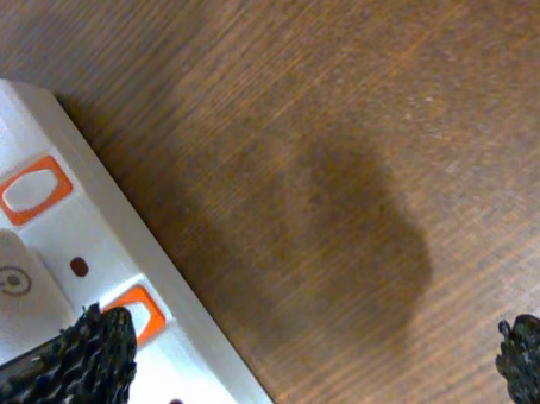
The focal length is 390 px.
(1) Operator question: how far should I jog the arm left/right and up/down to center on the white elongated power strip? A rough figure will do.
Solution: 97 millimetres left and 18 millimetres up.
